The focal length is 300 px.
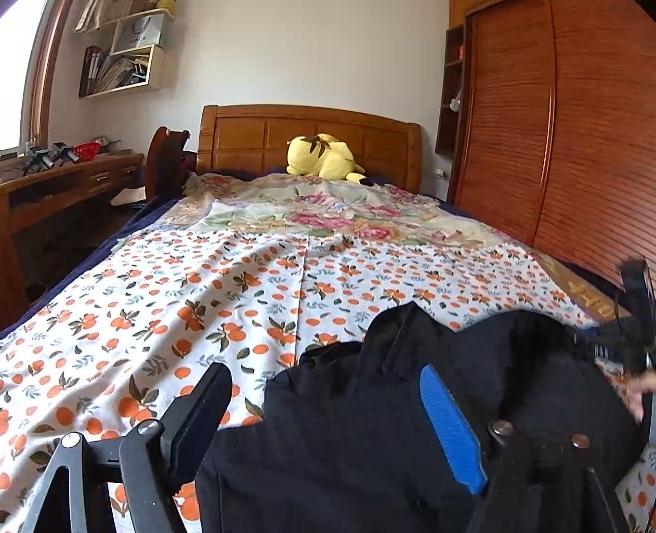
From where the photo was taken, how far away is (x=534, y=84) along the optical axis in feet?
3.038

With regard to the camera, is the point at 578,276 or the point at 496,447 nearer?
the point at 496,447

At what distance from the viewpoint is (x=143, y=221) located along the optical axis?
0.814m

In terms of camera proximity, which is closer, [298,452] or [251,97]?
[298,452]

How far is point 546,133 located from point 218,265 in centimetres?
133.2

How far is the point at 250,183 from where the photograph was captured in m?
1.376

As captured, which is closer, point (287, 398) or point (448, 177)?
point (287, 398)

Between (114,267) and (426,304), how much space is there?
1.999 ft

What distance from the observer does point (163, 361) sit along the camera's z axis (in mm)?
288

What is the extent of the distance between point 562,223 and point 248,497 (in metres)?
1.267

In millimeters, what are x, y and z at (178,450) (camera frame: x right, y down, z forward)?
(-39, 47, 59)

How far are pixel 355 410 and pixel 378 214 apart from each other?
1.010 m

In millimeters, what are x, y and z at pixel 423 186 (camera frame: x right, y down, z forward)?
(616, -526, 1824)

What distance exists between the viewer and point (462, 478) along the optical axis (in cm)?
5.9

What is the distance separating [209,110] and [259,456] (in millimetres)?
1690

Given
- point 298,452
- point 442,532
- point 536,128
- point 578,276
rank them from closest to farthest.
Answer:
point 442,532, point 298,452, point 578,276, point 536,128

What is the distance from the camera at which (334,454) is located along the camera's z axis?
0.205 meters

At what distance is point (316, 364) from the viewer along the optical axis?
1.022ft

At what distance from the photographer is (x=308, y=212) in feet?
3.493

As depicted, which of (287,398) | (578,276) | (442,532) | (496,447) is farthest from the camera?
(578,276)

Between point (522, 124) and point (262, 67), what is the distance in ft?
4.593

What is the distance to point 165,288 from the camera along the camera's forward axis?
44.9 cm

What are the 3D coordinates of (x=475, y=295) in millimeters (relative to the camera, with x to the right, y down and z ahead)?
(299, 55, 553)
